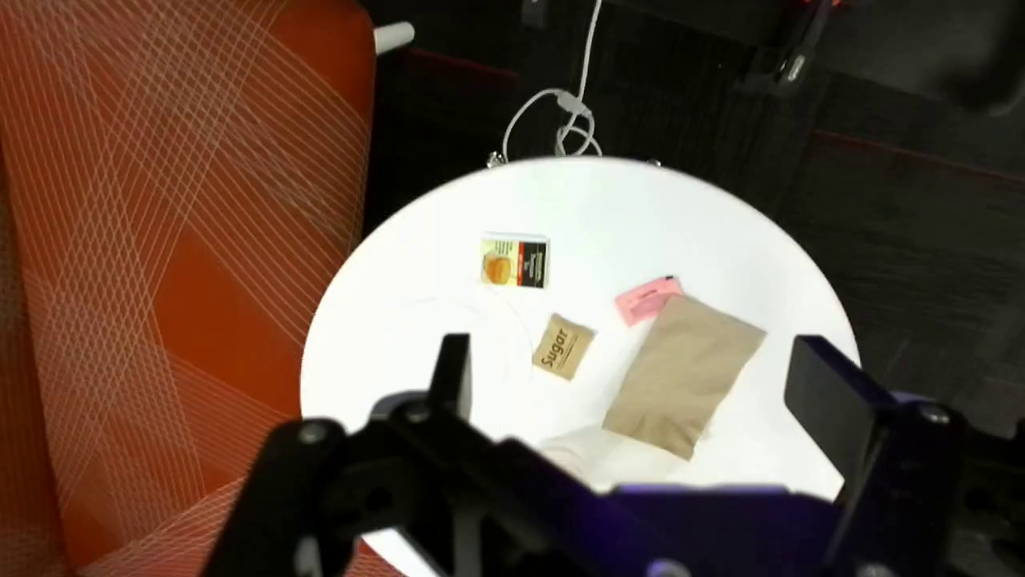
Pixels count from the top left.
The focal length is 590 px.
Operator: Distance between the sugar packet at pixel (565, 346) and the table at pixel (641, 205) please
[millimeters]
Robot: 162 mm.
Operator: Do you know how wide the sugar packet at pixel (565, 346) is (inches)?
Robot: 2 in.
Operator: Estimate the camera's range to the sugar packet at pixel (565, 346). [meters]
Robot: 0.60 m.
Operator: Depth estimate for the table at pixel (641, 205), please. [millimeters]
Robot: 545 mm.
